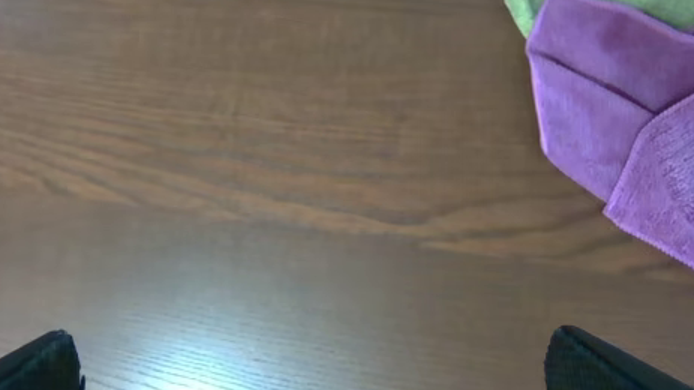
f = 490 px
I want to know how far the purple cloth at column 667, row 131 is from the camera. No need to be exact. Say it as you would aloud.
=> Thirty-four centimetres.
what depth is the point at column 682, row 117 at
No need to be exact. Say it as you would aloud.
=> Thirty-four centimetres.
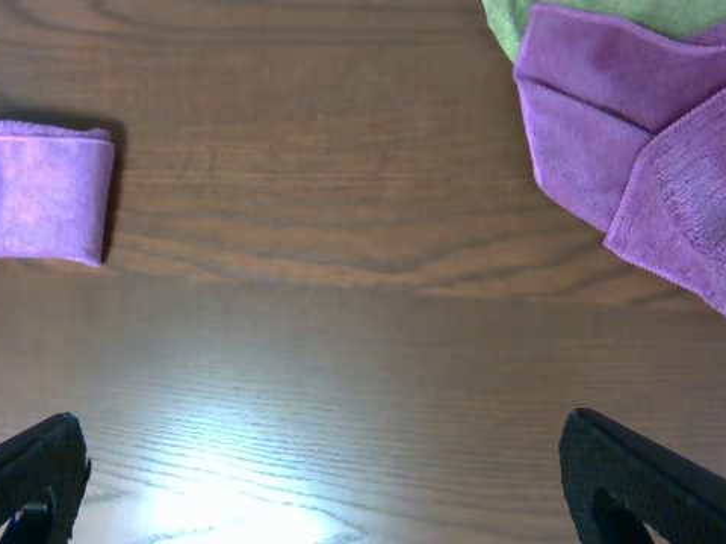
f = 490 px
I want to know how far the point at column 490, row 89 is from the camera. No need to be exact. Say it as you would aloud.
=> Thirty-seven centimetres.
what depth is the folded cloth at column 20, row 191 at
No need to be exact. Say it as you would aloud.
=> Thirty-seven centimetres.
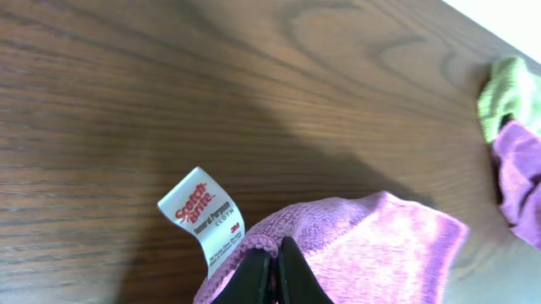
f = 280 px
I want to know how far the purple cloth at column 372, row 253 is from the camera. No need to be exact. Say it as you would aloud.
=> Twenty-four centimetres.
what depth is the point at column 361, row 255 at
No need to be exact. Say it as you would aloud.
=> Twenty-three centimetres.
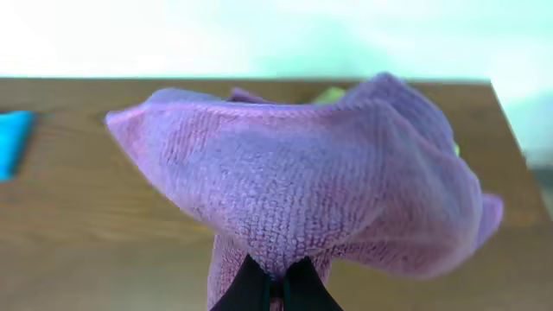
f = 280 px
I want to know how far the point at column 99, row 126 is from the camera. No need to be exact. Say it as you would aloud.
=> Fifty-nine centimetres.
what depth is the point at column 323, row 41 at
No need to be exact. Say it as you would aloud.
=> Fifty-eight centimetres.
